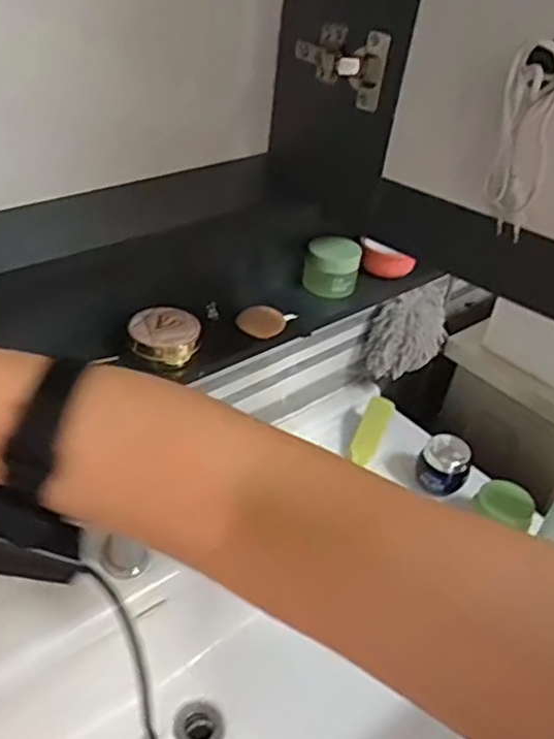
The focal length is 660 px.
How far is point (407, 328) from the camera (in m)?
0.953
